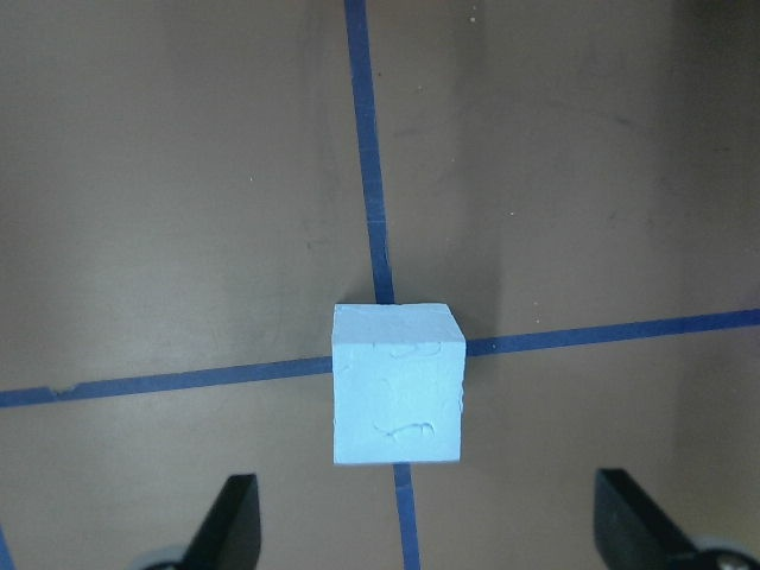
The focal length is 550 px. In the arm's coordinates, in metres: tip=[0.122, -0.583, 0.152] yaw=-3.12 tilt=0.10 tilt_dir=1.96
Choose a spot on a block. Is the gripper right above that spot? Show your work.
Block: pixel (397, 353)
Where the gripper would land: (402, 378)
Gap right in the picture ≈ -0.002 m
Gap up in the picture ≈ 0.012 m
Picture right, in the arm's axes = (cos(yaw), sin(yaw)) = (cos(-3.12), sin(-3.12)) = (-1.000, -0.022)
Picture up, in the arm's axes = (-sin(yaw), cos(yaw)) = (0.022, -1.000)
Move = gap right × picture right + gap up × picture up = -0.002 × (-1.000, -0.022) + 0.012 × (0.022, -1.000) = (0.002, -0.012) m
Target = tip + move = (0.122, -0.583) + (0.002, -0.012) = (0.124, -0.595) m
Length of the move = √(0.002² + (-0.012)²) = 0.012 m
Lined up (within 0.02 m)? 0.012 < 0.02, so yes
